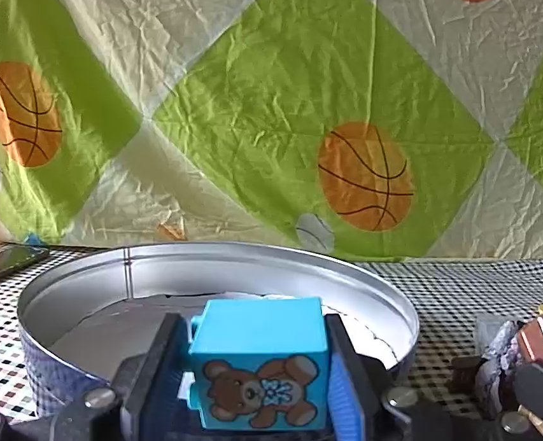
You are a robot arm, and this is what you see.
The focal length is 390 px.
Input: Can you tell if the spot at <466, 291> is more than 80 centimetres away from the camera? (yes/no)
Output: no
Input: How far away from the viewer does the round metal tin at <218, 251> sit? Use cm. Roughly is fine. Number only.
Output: 38
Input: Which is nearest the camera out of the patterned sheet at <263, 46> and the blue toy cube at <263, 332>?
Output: blue toy cube
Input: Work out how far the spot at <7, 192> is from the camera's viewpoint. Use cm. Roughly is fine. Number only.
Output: 50
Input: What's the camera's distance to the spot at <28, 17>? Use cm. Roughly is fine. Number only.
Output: 45
